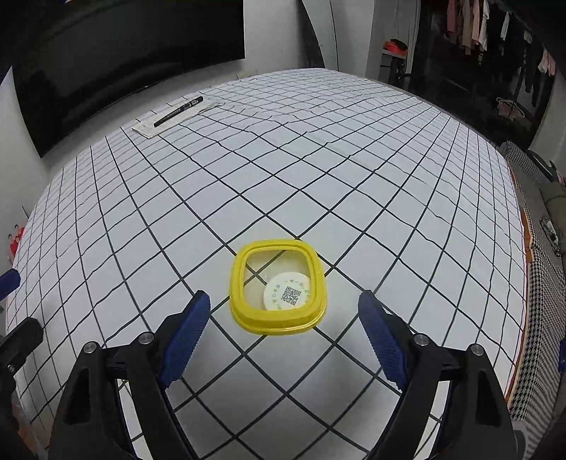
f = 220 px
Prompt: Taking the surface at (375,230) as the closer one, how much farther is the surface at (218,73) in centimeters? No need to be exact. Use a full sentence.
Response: The extra depth of the surface at (218,73) over the surface at (375,230) is 92 cm.

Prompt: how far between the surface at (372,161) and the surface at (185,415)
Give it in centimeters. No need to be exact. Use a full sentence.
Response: The straight-line distance between the surface at (372,161) and the surface at (185,415) is 33 cm.

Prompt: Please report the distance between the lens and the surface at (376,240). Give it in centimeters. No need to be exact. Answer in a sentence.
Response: The distance from the camera to the surface at (376,240) comes out to 18 cm.

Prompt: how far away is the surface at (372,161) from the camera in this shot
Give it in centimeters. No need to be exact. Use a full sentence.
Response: From the viewpoint of this photo, the surface at (372,161) is 26 cm away.

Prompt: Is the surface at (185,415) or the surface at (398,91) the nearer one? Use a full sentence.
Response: Of the surface at (185,415) and the surface at (398,91), nearest the camera position is the surface at (185,415).

